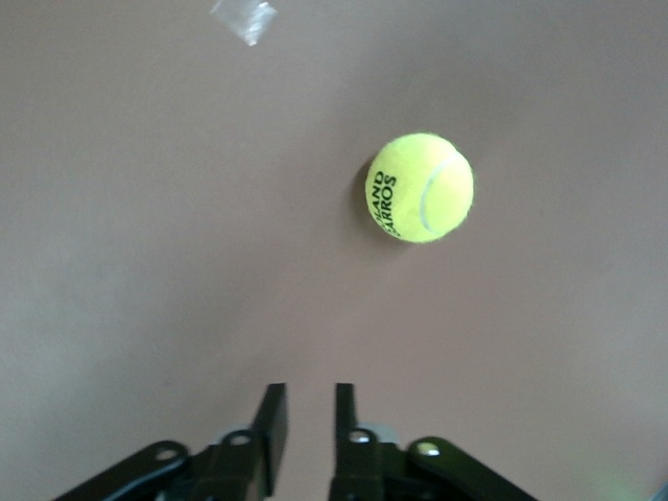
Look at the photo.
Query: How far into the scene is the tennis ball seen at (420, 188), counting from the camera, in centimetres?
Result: about 23 cm
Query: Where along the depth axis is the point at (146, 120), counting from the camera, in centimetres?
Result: about 24 cm
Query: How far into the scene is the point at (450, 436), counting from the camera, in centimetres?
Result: about 37 cm
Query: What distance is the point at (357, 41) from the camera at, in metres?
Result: about 0.26 m
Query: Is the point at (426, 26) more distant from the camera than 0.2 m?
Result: yes
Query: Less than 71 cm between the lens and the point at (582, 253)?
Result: yes
